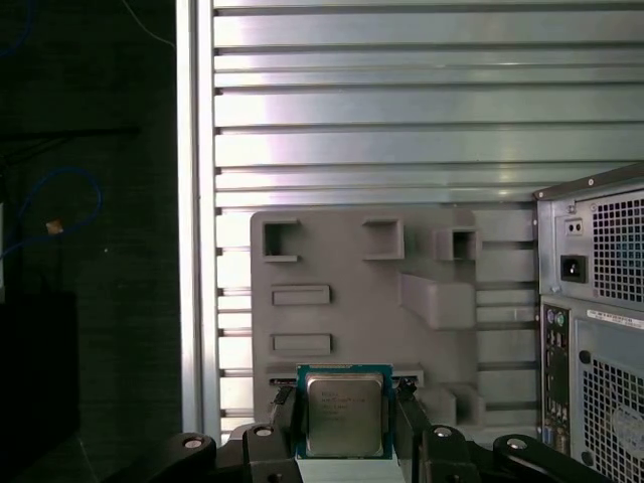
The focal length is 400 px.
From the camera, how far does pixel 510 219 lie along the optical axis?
1.297 ft

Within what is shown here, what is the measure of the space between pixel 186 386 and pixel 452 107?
383mm

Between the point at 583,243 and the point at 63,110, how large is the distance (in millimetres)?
1458

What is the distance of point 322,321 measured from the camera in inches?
15.22

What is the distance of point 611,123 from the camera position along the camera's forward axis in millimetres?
395

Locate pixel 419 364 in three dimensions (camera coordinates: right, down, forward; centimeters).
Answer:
(9.4, 11.3, 38.2)

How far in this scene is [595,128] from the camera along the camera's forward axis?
1.296ft

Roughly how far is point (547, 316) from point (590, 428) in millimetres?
98

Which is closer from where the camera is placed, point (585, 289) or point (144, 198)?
point (585, 289)

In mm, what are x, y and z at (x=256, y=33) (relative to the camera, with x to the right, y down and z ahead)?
(-65, -214, 397)

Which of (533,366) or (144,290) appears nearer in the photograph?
(533,366)

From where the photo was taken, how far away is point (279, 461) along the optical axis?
0.307 ft

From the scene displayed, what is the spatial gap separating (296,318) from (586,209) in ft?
0.900

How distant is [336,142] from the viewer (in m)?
0.396

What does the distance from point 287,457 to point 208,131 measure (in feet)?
1.172

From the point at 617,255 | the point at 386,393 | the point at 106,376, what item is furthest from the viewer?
the point at 106,376

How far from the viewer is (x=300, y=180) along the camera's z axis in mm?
396

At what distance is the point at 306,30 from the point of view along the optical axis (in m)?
0.397

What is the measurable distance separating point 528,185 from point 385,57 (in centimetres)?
19.2

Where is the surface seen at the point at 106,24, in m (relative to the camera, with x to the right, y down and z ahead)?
(-0.683, -0.709, 1.256)

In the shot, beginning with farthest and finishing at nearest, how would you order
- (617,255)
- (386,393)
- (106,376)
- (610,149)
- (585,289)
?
(106,376) → (610,149) → (585,289) → (617,255) → (386,393)

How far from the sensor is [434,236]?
38.5 cm

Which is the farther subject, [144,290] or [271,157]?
[144,290]
